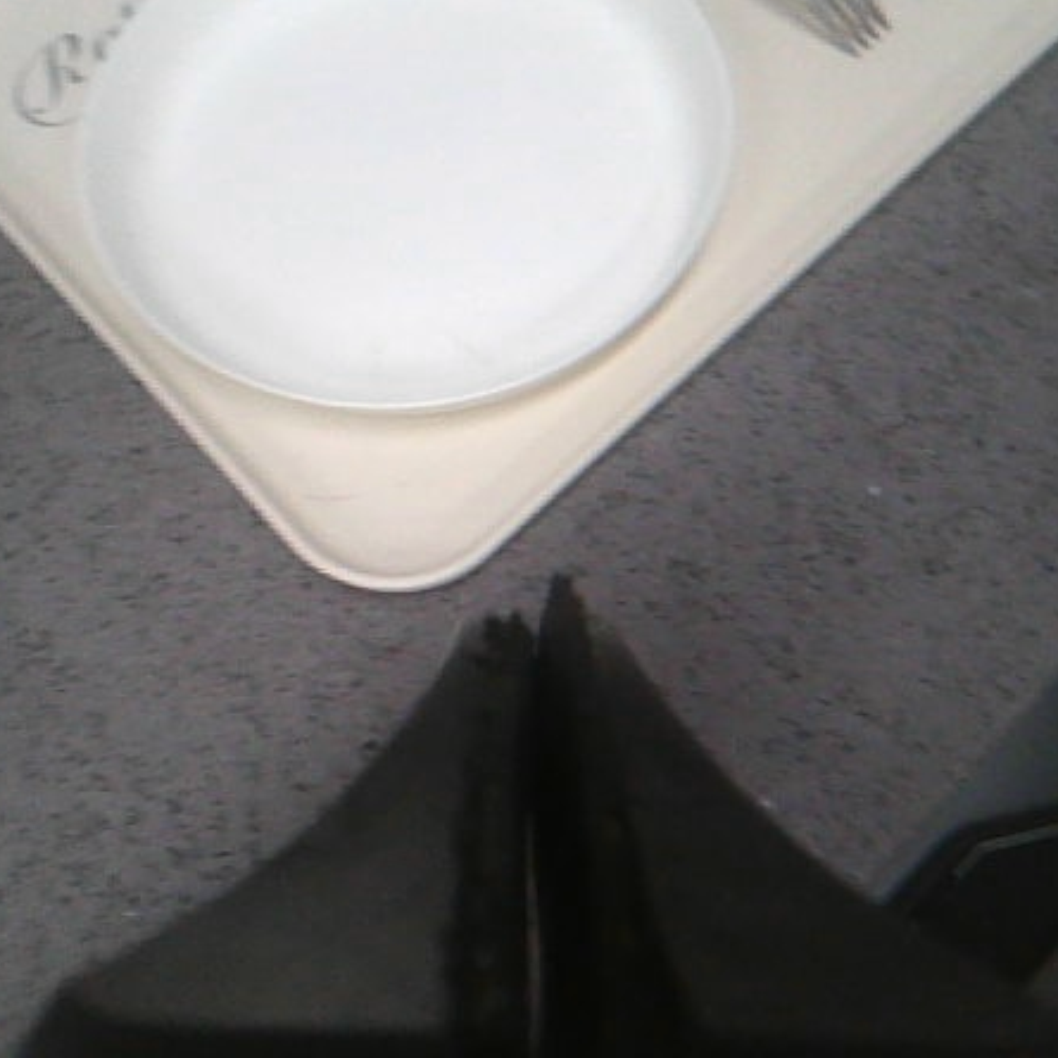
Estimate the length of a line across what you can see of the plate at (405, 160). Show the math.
Actual span ≈ 18.3 cm
Edges: (82, 162), (728, 162)
Span in pixels = 728 − 82 = 646 px
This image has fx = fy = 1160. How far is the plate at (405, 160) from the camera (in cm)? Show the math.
Depth = focal length × actual span / span in pixels = 1160 × 18.3 / 646 = 32.9 cm
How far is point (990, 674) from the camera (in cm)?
27.3
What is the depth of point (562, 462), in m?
0.301
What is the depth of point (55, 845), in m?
0.271
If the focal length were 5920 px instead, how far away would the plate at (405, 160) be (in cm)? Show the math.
Depth = focal length × actual span / span in pixels = 5920 × 18.3 / 646 = 167.7 cm
